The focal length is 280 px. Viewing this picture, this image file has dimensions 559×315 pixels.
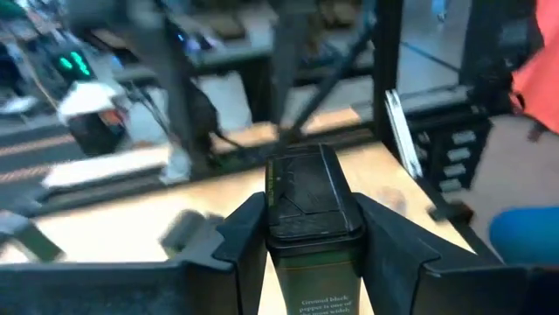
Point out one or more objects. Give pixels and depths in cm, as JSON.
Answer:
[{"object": "black pepper tin", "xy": [310, 210], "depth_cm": 9.1}]

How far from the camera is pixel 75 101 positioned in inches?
89.06

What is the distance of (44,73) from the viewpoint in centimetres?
355.1

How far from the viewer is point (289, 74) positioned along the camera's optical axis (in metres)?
0.17

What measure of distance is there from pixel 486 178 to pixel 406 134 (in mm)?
1359

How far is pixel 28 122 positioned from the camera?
328.6 cm

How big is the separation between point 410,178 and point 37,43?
4.71 m

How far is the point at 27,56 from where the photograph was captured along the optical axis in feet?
11.23

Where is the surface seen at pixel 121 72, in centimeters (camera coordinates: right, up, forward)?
(-43.8, 24.2, 76.9)

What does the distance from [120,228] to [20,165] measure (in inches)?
110.89

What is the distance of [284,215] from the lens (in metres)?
0.09

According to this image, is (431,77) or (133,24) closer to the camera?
(133,24)

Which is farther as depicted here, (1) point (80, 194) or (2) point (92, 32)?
(1) point (80, 194)

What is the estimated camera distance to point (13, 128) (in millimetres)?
3194

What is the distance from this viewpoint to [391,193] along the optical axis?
38.0 cm

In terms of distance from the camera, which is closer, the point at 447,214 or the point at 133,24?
the point at 133,24

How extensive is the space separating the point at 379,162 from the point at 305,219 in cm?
47.2

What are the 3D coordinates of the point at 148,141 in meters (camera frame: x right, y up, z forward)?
(-1.161, 0.166, 2.446)
